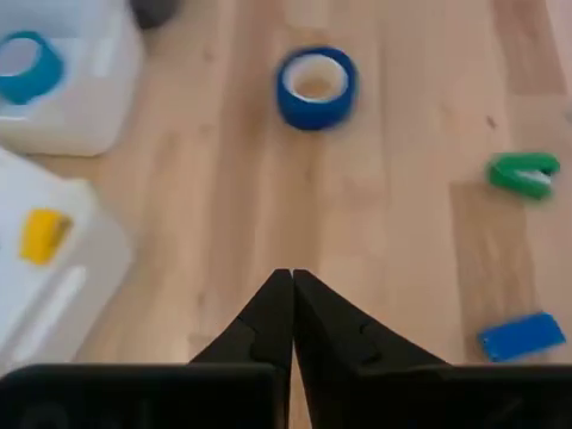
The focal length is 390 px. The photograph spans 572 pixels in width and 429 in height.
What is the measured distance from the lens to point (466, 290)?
9.92 inches

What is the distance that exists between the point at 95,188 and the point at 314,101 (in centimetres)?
17.9

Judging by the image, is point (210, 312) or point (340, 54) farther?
point (340, 54)

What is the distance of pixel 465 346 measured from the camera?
0.787 ft

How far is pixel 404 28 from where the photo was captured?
33.5 cm

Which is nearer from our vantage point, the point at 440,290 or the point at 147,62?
the point at 440,290

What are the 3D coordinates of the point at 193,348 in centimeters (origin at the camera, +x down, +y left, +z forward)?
(8.7, 6.0, 24.5)

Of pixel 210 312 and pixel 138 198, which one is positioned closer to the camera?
pixel 210 312

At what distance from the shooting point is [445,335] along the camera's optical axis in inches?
9.55

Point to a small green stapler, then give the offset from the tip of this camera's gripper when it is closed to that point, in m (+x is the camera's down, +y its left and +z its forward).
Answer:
(523, 173), offset (-0.047, -0.154, 0.155)

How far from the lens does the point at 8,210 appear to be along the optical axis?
0.283m

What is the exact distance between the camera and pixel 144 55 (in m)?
0.339

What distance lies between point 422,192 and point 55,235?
26.1cm

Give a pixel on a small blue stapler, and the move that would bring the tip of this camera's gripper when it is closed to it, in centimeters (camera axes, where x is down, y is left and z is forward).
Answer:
[520,336], offset (4.8, -12.7, 11.2)

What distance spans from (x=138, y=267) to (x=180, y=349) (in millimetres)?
65

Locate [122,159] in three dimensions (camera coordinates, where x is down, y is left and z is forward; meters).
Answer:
(-0.044, 0.131, 0.300)

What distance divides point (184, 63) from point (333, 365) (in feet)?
1.065

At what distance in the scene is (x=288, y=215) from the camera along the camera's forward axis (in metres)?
0.277

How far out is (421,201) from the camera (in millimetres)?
276
